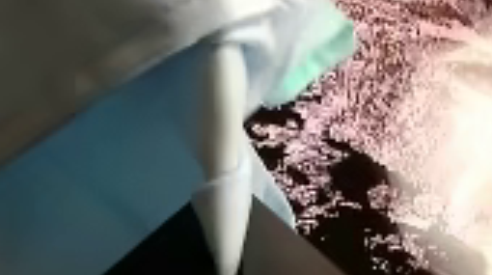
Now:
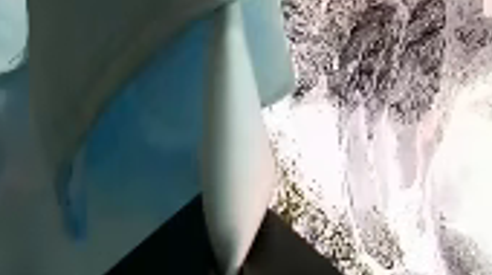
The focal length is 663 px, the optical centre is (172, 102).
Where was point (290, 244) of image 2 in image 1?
on the gripper
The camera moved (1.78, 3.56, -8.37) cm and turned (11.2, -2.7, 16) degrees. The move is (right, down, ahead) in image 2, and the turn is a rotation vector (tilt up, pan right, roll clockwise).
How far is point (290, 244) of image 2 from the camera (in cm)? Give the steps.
Match in image 1: it moves with the camera, so can't triangulate
Estimated depth ≈ 12.6 cm
